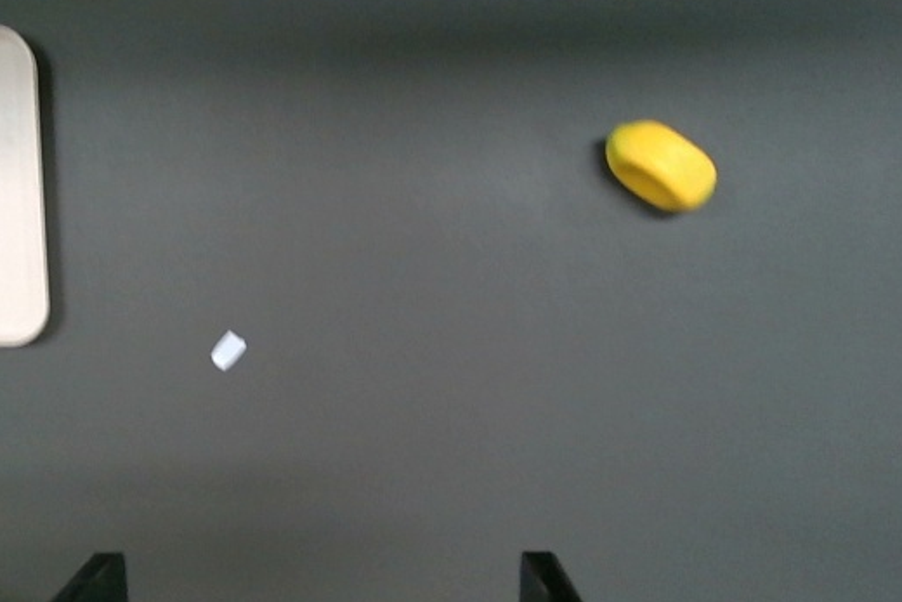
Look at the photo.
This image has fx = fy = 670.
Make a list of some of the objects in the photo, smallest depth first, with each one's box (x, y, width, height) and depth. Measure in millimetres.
yellow oval object: [605, 120, 111, 92]; 476 mm
small white object: [212, 330, 34, 41]; 571 mm

